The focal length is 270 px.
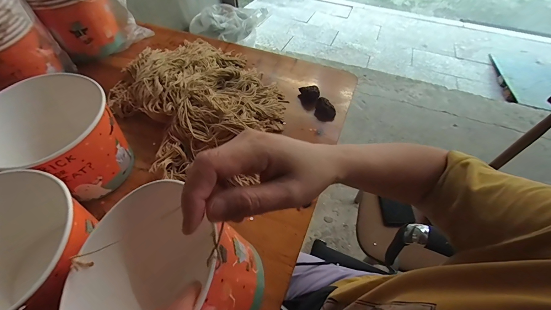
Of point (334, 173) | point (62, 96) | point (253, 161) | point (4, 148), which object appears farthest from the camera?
point (62, 96)

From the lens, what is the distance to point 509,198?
0.796 ft

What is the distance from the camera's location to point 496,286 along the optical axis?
215mm

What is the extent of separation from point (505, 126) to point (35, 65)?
1.795 metres

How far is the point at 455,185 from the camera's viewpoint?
0.941 ft

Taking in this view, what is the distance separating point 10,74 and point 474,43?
104.60 inches

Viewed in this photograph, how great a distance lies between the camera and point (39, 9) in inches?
18.93

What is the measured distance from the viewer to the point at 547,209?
8.49 inches

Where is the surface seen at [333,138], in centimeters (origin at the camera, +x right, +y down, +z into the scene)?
(10.8, -3.1, 49.7)

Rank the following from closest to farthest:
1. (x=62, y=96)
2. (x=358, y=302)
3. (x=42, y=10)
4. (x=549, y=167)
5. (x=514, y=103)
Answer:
(x=358, y=302), (x=62, y=96), (x=42, y=10), (x=549, y=167), (x=514, y=103)

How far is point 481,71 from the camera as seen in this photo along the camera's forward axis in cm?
172.7

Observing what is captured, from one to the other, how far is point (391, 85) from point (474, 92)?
1.547ft

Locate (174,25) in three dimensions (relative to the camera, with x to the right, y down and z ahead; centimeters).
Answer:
(-44.7, -57.4, 119.3)

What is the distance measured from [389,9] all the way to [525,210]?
2661 millimetres

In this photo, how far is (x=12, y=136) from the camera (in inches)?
14.74

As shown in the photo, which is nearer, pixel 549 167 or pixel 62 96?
pixel 62 96

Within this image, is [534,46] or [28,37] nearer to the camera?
[28,37]

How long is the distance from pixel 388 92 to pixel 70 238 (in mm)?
1567

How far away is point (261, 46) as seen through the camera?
177.1 cm

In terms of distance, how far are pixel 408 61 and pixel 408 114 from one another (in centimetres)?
69.0

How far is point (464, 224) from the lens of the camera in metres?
0.278

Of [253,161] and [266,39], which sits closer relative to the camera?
[253,161]

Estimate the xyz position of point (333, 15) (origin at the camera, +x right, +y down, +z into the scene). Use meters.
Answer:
(0.464, -1.109, 2.135)
